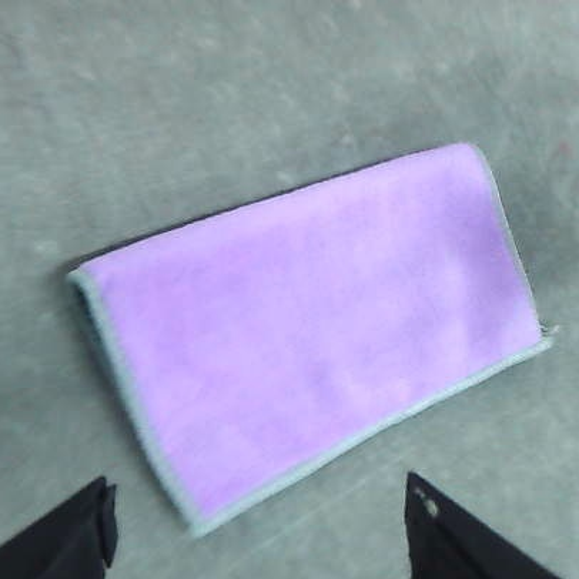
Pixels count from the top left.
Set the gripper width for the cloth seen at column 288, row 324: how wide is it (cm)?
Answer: 12.4 cm
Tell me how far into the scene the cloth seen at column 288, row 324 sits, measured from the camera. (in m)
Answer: 0.307 m
